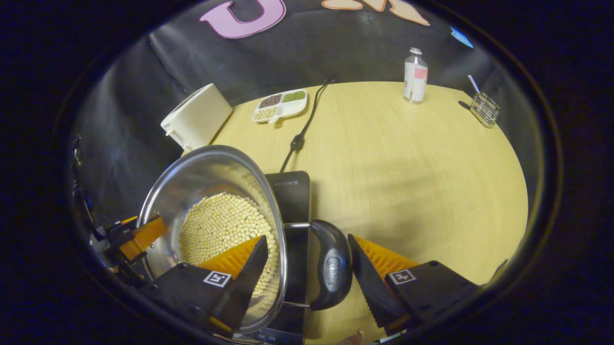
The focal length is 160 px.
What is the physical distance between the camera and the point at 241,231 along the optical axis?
17.8 centimetres

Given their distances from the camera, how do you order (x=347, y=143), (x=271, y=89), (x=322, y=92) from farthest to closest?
(x=271, y=89) > (x=322, y=92) > (x=347, y=143)

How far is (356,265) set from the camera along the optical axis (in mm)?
107

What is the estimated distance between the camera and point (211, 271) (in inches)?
2.58

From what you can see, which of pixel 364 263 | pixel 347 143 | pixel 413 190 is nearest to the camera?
pixel 364 263

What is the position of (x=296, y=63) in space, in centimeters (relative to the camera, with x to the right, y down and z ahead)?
(-3.4, -39.6, 38.4)

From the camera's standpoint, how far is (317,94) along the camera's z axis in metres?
0.394

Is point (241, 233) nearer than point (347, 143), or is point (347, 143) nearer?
point (241, 233)

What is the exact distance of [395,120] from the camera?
0.289m

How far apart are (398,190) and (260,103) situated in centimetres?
43.1

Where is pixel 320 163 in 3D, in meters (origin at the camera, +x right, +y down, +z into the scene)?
(0.023, -0.017, 0.268)

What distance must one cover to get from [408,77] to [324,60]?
263 mm

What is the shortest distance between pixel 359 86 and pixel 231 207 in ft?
1.636

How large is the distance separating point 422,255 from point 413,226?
0.052 metres

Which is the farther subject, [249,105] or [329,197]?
[249,105]

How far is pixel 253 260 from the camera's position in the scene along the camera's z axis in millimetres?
98

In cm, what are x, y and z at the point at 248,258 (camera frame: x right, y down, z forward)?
(-4.6, 7.6, 9.8)

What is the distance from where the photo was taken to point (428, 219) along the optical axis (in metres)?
0.165

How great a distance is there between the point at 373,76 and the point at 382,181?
17.29 inches

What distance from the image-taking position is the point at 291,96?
1.288ft

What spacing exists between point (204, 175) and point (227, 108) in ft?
1.096

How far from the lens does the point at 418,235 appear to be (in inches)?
6.21

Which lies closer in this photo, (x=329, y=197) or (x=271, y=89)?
(x=329, y=197)
